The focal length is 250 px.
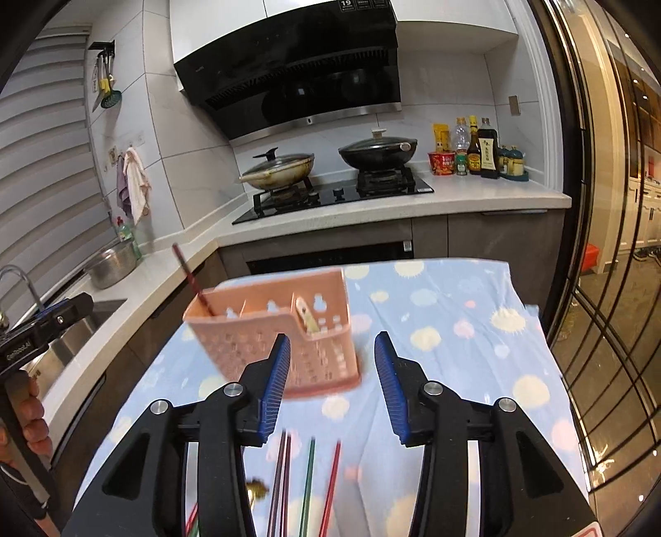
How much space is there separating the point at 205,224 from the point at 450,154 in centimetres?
110.9

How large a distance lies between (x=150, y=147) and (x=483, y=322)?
112.9 cm

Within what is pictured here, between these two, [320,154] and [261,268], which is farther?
[320,154]

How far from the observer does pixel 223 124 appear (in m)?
1.039

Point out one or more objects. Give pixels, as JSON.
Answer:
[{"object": "white spoon", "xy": [305, 316]}]

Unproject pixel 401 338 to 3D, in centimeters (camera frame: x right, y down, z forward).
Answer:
(10.3, 8.9, 36.2)

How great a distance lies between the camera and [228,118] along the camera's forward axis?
100.7 cm

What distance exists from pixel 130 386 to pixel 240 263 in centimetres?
58.6

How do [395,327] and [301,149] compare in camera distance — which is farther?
[301,149]

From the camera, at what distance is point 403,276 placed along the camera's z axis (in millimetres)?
492

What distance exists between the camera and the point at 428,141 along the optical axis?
108.7 cm

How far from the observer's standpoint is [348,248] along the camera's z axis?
0.824 meters

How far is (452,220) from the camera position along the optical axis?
72.5 cm

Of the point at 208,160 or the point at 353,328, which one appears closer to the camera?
the point at 353,328

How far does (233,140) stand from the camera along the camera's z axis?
1138 millimetres

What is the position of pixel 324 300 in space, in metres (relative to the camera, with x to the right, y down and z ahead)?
(-0.009, 0.026, 0.301)

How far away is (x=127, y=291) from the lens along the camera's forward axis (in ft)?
2.018

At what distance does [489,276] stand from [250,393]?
1.619ft
